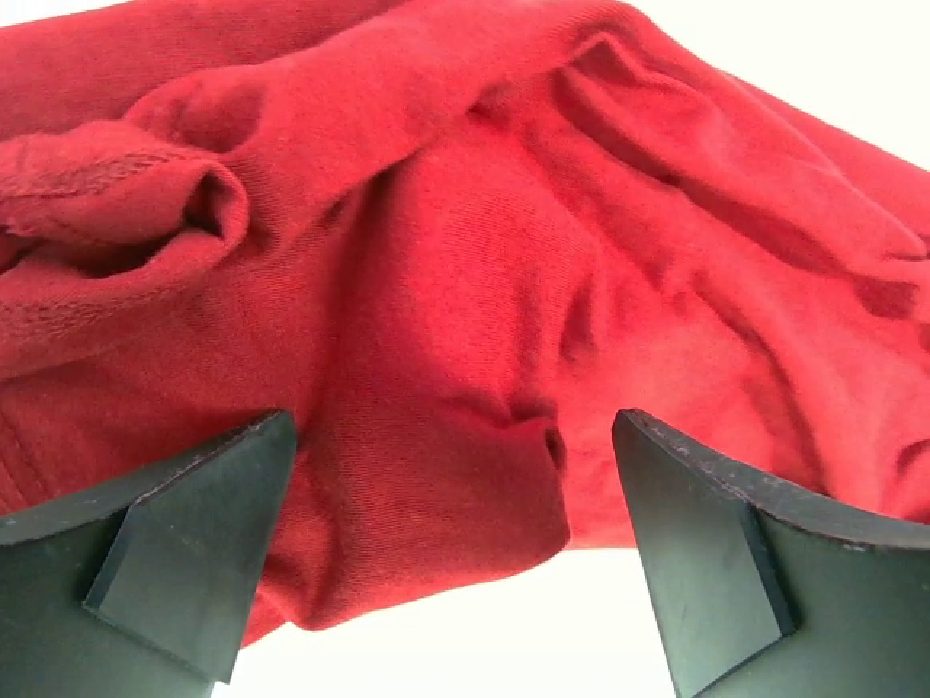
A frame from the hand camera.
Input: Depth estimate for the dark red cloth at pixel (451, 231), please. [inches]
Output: 5.1 in
